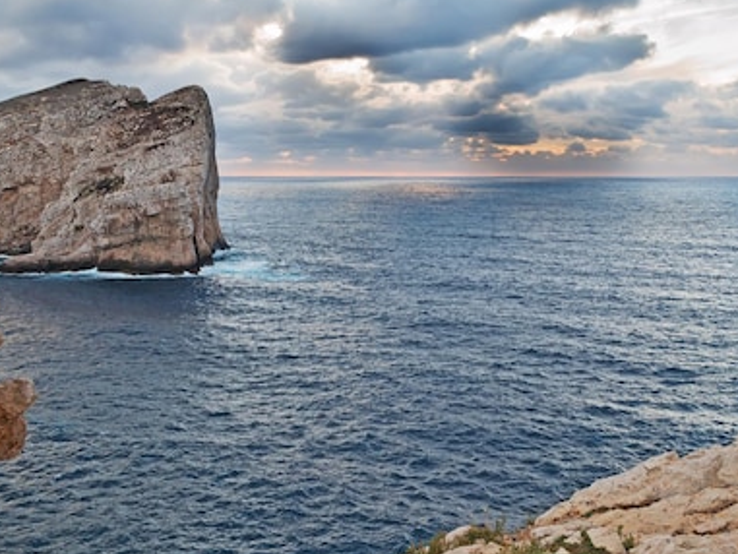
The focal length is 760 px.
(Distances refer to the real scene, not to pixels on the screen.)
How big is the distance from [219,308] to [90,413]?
88.0 feet

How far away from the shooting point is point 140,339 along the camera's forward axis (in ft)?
173

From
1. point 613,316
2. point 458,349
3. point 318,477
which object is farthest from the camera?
point 613,316

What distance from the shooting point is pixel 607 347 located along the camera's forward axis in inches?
2022

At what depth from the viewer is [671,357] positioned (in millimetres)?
49535

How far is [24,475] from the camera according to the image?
2977cm

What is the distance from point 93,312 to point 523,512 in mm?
43384

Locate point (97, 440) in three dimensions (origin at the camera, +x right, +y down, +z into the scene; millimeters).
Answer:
(-12239, 7382, 33703)

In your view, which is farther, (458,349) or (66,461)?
(458,349)

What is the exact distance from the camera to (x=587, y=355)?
49300 millimetres

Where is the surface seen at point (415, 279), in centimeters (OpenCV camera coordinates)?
(476, 30, 7921)

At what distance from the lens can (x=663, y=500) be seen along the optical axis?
52.4 feet

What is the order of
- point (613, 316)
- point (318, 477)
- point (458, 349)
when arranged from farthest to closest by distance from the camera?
1. point (613, 316)
2. point (458, 349)
3. point (318, 477)

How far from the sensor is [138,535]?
2568 cm

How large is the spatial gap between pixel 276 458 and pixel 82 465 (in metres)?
8.04

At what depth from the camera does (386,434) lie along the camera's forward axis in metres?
35.7

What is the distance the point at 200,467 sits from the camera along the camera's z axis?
31442 mm

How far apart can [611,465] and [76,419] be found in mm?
24732

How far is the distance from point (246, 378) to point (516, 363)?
16596 millimetres

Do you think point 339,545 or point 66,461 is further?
point 66,461

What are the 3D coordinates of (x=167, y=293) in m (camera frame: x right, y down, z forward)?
(-18.78, 1.53, 69.95)

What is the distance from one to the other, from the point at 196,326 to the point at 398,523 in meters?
33.3
